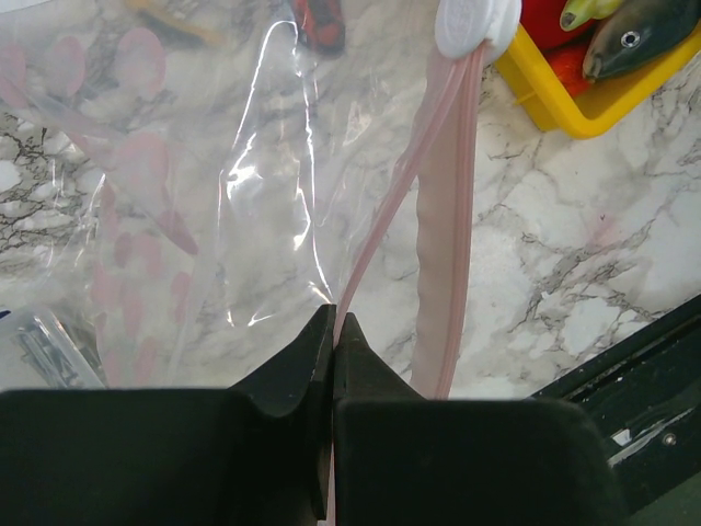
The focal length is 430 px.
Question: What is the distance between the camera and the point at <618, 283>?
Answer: 368 mm.

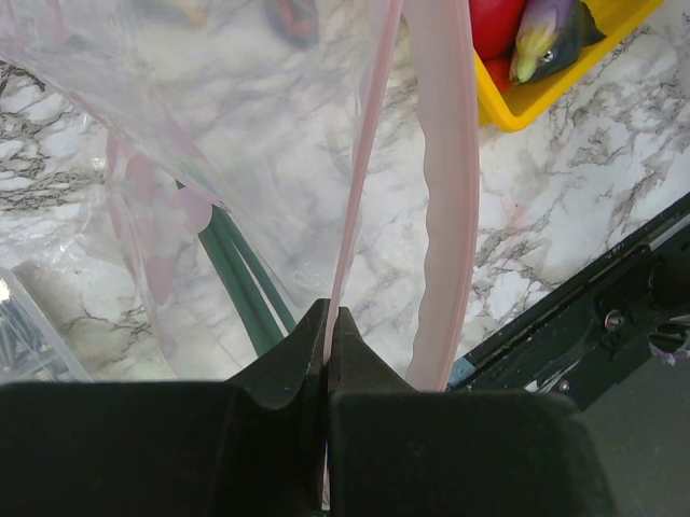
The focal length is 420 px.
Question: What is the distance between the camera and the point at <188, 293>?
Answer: 333 mm.

